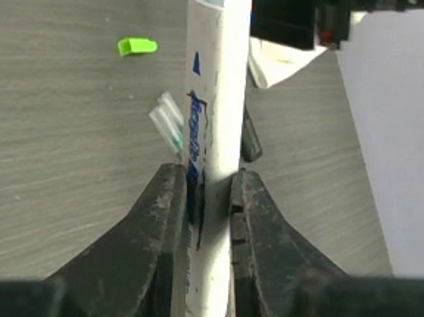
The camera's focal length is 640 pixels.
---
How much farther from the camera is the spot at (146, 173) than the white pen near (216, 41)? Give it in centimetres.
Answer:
36.7 cm
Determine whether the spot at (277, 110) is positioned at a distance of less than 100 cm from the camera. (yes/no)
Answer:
yes
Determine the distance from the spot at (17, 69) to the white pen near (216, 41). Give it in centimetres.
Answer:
31.8 cm
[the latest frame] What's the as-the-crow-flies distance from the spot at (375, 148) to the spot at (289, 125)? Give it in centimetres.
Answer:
21.5 cm
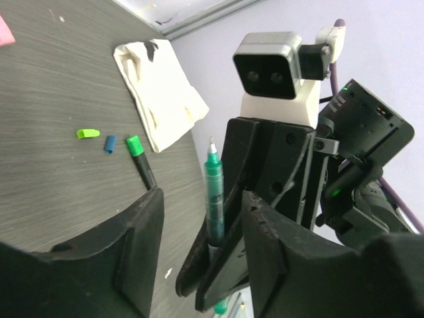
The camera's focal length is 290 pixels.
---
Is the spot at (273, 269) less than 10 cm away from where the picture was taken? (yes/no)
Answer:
yes
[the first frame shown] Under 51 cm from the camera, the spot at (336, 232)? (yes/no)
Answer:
no
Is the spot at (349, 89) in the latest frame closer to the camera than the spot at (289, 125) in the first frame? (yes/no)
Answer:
yes
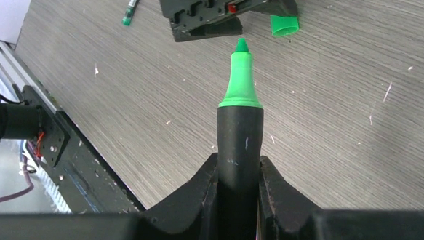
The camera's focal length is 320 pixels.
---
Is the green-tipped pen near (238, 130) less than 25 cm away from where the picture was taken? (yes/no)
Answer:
yes
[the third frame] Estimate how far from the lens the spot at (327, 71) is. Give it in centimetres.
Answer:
28.1 cm
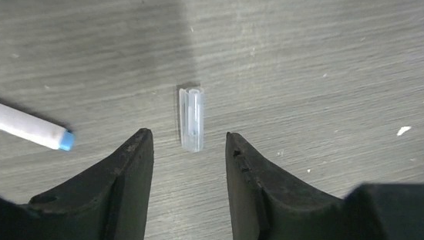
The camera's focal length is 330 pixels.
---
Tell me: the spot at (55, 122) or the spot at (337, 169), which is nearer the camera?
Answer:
the spot at (55, 122)
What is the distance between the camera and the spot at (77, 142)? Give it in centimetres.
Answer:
19.4 cm
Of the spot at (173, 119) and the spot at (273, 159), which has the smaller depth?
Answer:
the spot at (173, 119)
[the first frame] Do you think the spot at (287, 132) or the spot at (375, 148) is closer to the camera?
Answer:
the spot at (287, 132)
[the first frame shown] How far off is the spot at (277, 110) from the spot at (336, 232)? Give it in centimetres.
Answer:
15.8 cm
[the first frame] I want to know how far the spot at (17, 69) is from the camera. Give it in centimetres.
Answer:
41.1 cm
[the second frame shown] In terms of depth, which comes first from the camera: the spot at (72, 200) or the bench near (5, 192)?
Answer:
the bench near (5, 192)
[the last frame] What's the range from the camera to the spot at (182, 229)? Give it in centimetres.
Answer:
25.4 cm
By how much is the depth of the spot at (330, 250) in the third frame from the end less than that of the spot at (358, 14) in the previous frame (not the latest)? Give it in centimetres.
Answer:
20.1 cm
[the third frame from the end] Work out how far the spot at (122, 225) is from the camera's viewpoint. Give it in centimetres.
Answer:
9.3 cm
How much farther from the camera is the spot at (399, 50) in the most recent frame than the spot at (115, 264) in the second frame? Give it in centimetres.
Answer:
15.9 cm
